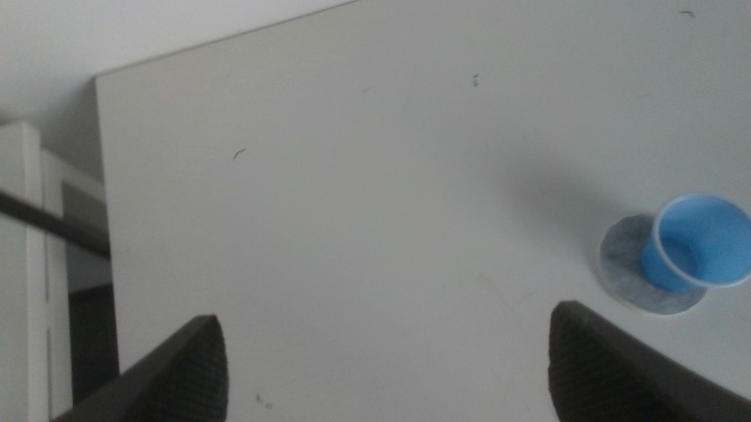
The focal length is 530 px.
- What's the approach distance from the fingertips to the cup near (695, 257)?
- 28.3 cm
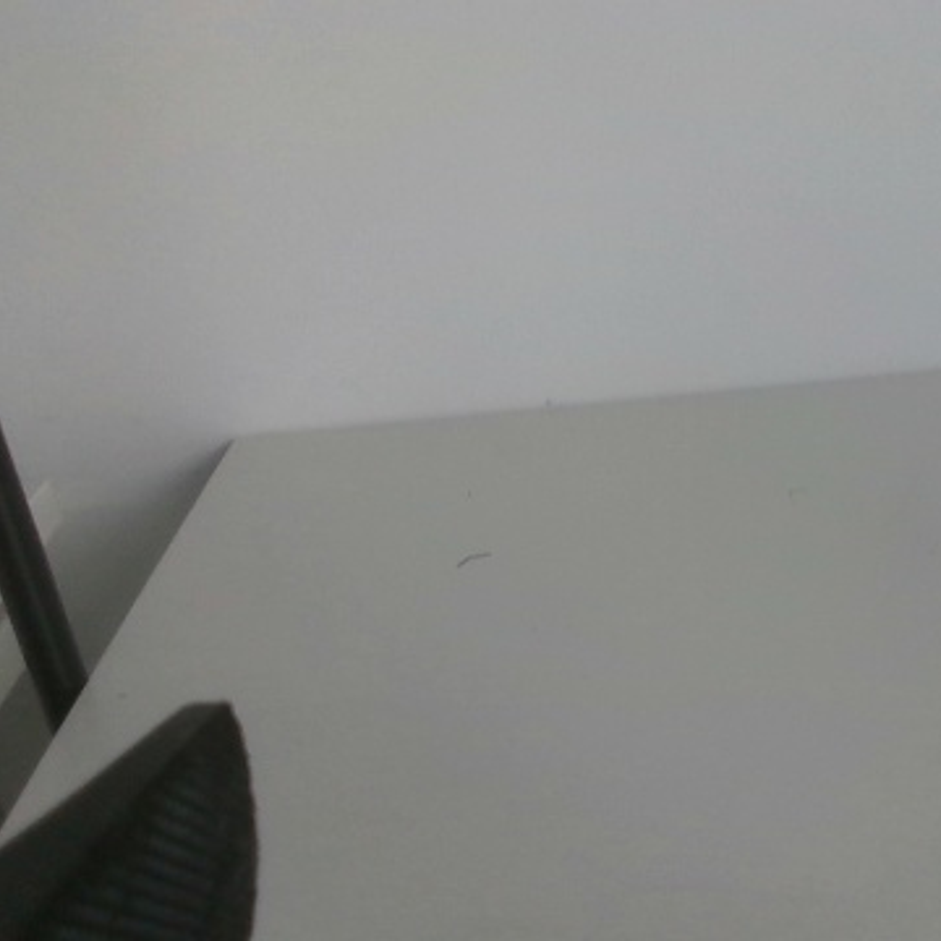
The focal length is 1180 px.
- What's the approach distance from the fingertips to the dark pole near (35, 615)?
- 31.3 cm
